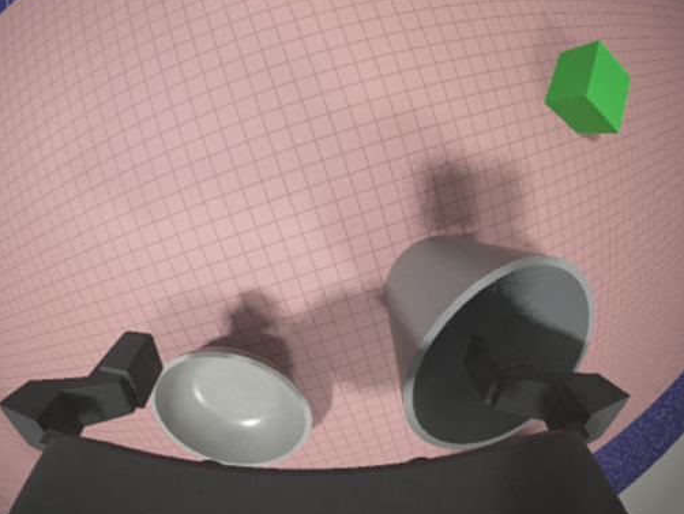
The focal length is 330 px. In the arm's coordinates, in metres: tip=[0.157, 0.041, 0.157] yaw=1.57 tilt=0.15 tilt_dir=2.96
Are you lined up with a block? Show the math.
Block: pixel (589, 89)
Where the gripper would land: (309, 283)
Gap right in the picture ≈ 0.137 m
Gap up in the picture ≈ 0.101 m
Picture right, in the arm's axes = (cos(yaw), sin(yaw)) = (cos(1.57), sin(1.57)) = (0.001, 1.000)
Picture up, in the arm's axes = (-sin(yaw), cos(yaw)) = (-1.000, 0.001)
Move = gap right · picture right + gap up · picture up = 0.137 · (0.001, 1.000) + 0.101 · (-1.000, 0.001) = (-0.101, 0.137) m
Target = tip + move = (0.157, 0.041) + (-0.101, 0.137) = (0.056, 0.178) m
Length of the move = √((-0.101)² + 0.137²) = 0.170 m
Lined up (within 0.02 m)? 0.170 ≥ 0.02, so no
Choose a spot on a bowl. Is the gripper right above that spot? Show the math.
Bowl: pixel (230, 406)
Where the gripper would land: (309, 283)
Gap right in the picture ≈ -0.048 m
Gap up in the picture ≈ -0.080 m
Picture right, in the arm's axes = (cos(yaw), sin(yaw)) = (cos(1.57), sin(1.57)) = (0.001, 1.000)
Picture up, in the arm's axes = (-sin(yaw), cos(yaw)) = (-1.000, 0.001)
Move = gap right · picture right + gap up · picture up = -0.048 · (0.001, 1.000) + (-0.080) · (-1.000, 0.001) = (0.080, -0.048) m
Target = tip + move = (0.157, 0.041) + (0.080, -0.048) = (0.237, -0.007) m
Length of the move = √(0.080² + (-0.048)²) = 0.093 m
Lined up (within 0.02 m)? 0.093 ≥ 0.02, so no
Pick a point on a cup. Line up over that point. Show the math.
Cup: pixel (511, 301)
Where the gripper would land: (309, 283)
Gap right in the picture ≈ 0.096 m
Gap up in the picture ≈ -0.004 m
Picture right, in the arm's axes = (cos(yaw), sin(yaw)) = (cos(1.57), sin(1.57)) = (0.001, 1.000)
Picture up, in the arm's axes = (-sin(yaw), cos(yaw)) = (-1.000, 0.001)
Move = gap right · picture right + gap up · picture up = 0.096 · (0.001, 1.000) + (-0.004) · (-1.000, 0.001) = (0.004, 0.096) m
Target = tip + move = (0.157, 0.041) + (0.004, 0.096) = (0.161, 0.137) m
Length of the move = √(0.004² + 0.096²) = 0.096 m
Lined up before moving (within 0.02 m)? 0.096 ≥ 0.02, so no
